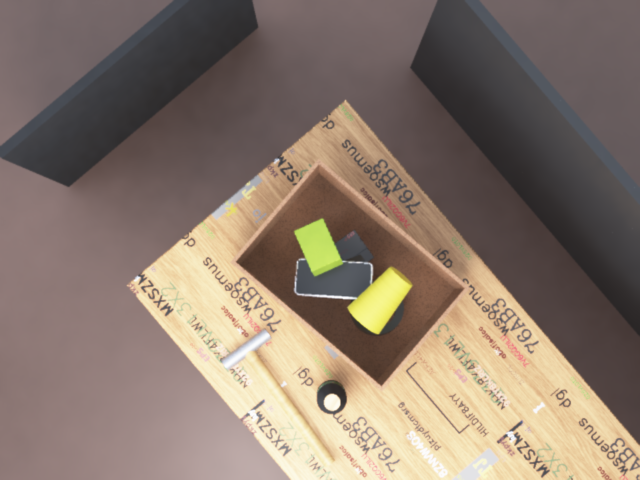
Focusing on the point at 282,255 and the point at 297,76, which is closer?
the point at 282,255

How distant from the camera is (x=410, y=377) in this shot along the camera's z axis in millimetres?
3187

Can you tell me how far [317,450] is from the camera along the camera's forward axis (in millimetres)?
3157

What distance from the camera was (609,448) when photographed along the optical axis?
3.182 m

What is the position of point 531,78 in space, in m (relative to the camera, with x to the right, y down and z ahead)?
(0.372, -0.284, 2.743)

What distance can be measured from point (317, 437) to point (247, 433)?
661mm

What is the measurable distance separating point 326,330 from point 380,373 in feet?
0.462

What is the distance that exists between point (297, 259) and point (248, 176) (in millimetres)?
670

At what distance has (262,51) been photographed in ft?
12.565

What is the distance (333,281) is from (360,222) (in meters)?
0.198

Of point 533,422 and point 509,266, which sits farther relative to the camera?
point 509,266

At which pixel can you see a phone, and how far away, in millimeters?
(334,280), 3044 millimeters

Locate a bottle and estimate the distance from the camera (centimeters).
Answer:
(331, 397), 295.5 centimeters

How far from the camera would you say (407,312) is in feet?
10.460

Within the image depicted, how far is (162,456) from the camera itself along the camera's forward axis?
12.453 feet

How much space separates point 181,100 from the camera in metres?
3.825

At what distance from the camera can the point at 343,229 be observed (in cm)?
319.4

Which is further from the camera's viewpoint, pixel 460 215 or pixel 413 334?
pixel 460 215

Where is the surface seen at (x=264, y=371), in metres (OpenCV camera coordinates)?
(-0.112, 0.266, 3.161)
